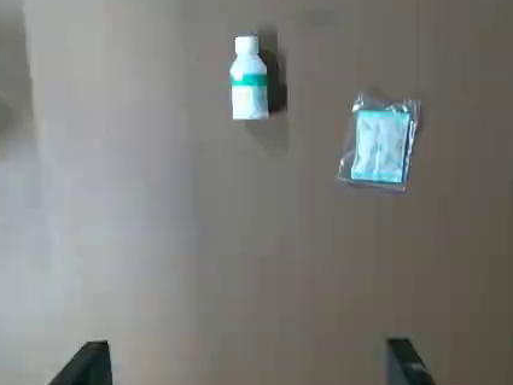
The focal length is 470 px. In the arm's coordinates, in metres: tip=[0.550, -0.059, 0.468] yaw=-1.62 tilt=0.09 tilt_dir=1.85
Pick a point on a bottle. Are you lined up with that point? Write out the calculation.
Bottle: at (248, 69)
Going straight down, the gripper lands at: (302, 169)
Error right in the picture: about -0.062 m
Error up in the picture: about 0.127 m
Picture right, in the arm's axes = (cos(yaw), sin(yaw)) = (cos(-1.62), sin(-1.62)) = (-0.049, -0.999)
Picture up, in the arm's axes = (-sin(yaw), cos(yaw)) = (0.999, -0.049)
Move = error right * picture right + error up * picture up = -0.062 * (-0.049, -0.999) + 0.127 * (0.999, -0.049) = (0.130, 0.056) m
New position = tip + move = (0.550, -0.059) + (0.130, 0.056) = (0.680, -0.003) m
Length of the move = sqrt(0.130^2 + 0.056^2) = 0.142 m
Lined up (within 0.02 m)? 0.142 >= 0.02, so no
